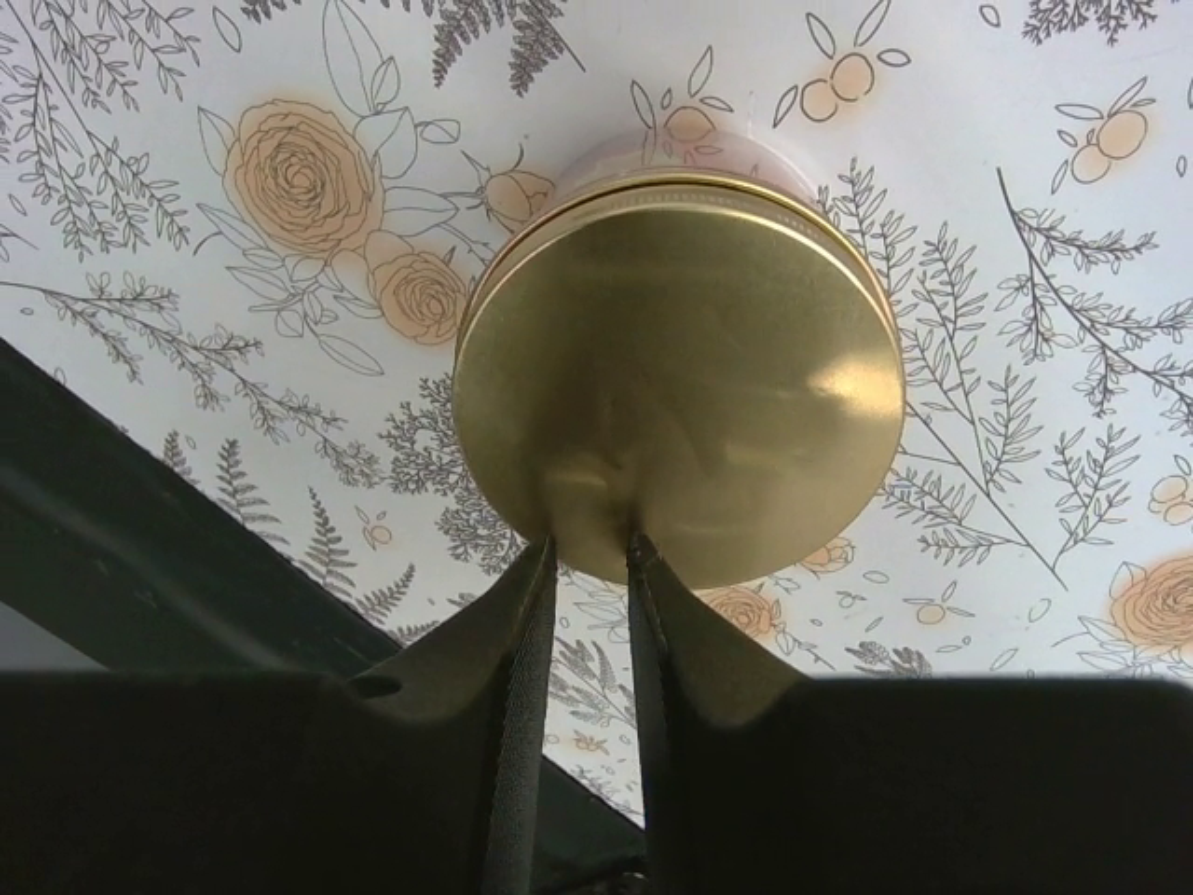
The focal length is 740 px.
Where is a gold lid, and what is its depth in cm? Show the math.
Pixel: (681, 371)
Endpoints: (458, 361), (902, 396)
Span in the image = √((902 - 458)² + (396 - 361)²) = 445 px
True span ≈ 7.6 cm
Distance from the camera = focal length · true span / span in the image = 740 · 7.6 / 445 = 12.6 cm
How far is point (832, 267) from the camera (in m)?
0.114
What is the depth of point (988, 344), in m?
0.189
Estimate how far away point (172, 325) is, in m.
0.214
